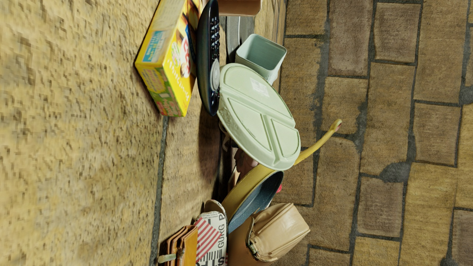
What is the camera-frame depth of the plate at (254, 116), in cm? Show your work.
Edge pixels: (222, 66), (290, 168)
True span parallel to the image plane ≈ 22.6 cm
Span in the image = sqrt((290 - 222)^2 + (168 - 66)^2) = 123 px
Focal length ≈ 340 px
Distance from the camera = focal length * true span / span in the image = 340 * 22.6 / 123 = 62.5 cm
